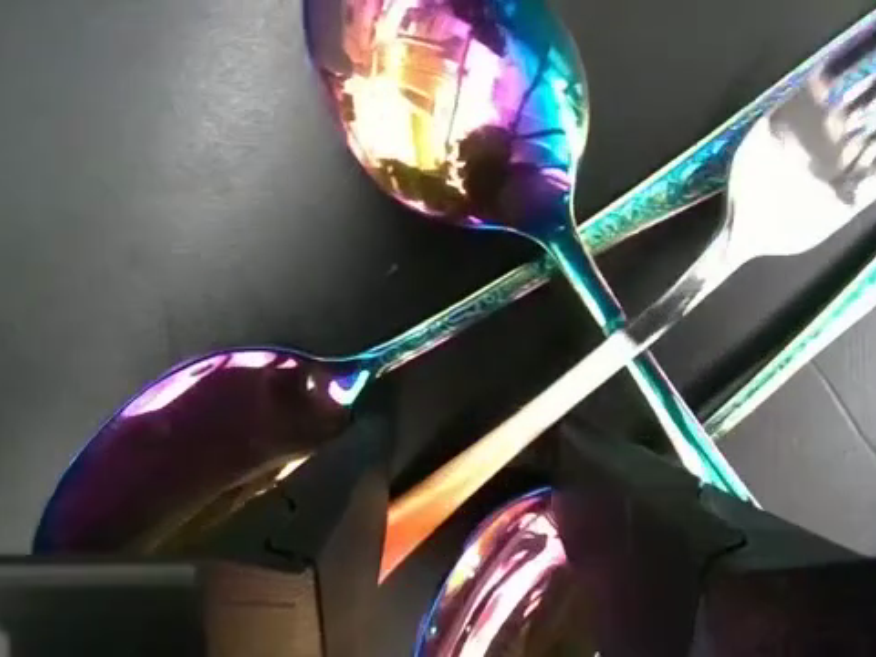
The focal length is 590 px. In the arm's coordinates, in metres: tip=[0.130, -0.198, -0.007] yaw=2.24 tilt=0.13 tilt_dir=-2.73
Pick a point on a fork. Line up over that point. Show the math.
Fork: at (844, 148)
Going straight down, the gripper lands at: (465, 437)
Error right in the image ≈ 0.064 m
Error up in the image ≈ 0.052 m
Image right, in the arm's axes = (cos(yaw), sin(yaw)) = (cos(2.24), sin(2.24)) = (-0.620, 0.784)
Image up, in the arm's axes = (-sin(yaw), cos(yaw)) = (-0.784, -0.620)
Move = error right × image right + error up × image up = 0.064 × (-0.620, 0.784) + 0.052 × (-0.784, -0.620) = (-0.080, 0.018) m
New position = tip + move = (0.130, -0.198) + (-0.080, 0.018) = (0.050, -0.180) m
Distance to move = √((-0.080)² + 0.018²) = 0.082 m
Lined up before moving (within 0.02 m)? 0.082 ≥ 0.02, so no
